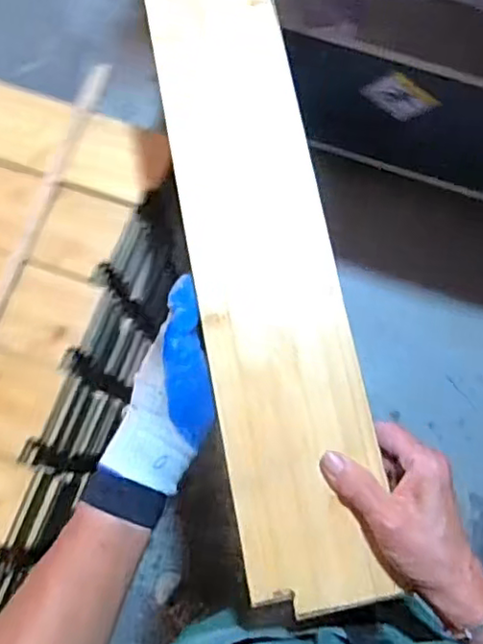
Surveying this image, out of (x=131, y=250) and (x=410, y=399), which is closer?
(x=131, y=250)

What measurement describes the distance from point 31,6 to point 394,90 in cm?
135.1

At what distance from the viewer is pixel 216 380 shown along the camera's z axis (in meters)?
0.476

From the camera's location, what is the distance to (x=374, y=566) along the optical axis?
0.450m

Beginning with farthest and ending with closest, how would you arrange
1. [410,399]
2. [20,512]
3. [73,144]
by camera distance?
1. [410,399]
2. [73,144]
3. [20,512]

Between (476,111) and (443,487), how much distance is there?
3.701 ft

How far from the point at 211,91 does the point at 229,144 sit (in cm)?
5.3

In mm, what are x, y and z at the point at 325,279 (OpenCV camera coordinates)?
(68, -35, 487)

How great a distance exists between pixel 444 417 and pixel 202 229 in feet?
3.970

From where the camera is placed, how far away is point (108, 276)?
0.829 metres

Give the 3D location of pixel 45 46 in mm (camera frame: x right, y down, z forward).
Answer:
(-642, -905, 1942)

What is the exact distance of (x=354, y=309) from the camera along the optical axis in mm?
1582

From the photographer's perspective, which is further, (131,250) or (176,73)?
(131,250)

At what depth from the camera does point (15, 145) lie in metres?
0.842

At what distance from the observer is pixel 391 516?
0.430 metres

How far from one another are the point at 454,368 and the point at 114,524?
4.135 ft

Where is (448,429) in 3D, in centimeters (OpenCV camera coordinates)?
(51.5, 26.2, 152.4)

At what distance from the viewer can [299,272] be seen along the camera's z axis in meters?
0.489

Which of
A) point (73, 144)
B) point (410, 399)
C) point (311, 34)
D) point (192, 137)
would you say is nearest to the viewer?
point (192, 137)

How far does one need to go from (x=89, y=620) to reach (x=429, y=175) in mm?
1307

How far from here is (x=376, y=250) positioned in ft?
5.117

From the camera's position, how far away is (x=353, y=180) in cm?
152.5

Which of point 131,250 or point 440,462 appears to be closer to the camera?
point 440,462
